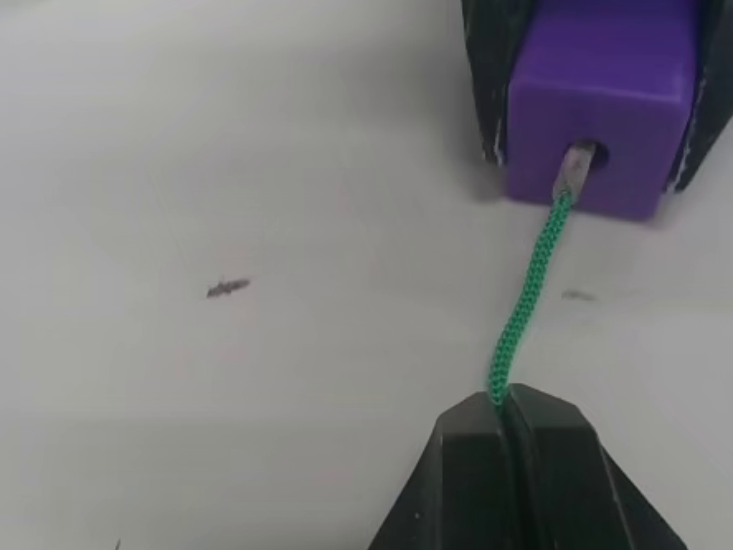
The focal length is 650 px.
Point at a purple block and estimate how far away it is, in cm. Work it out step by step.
Pixel: (605, 68)
Endpoints: (510, 82), (690, 108)
Apparent span = sqrt((690 - 510)^2 + (108 - 82)^2) = 182 px
Actual span ≈ 2.8 cm
Depth = focal length * actual span / apparent span = 650 * 2.8 / 182 = 10.0 cm
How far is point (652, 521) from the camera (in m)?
0.067
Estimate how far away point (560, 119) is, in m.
0.105
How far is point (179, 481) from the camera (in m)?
0.101
